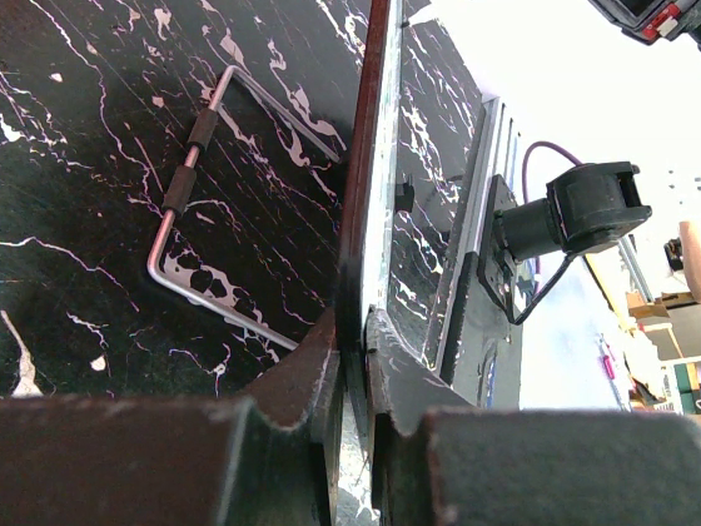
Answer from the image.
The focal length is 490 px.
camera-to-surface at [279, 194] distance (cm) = 30.3
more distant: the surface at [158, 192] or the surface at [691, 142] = surface at [691, 142]
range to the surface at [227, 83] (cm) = 29.0
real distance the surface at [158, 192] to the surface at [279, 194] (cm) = 8.4
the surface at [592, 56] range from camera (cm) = 69.8
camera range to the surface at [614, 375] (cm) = 84.6
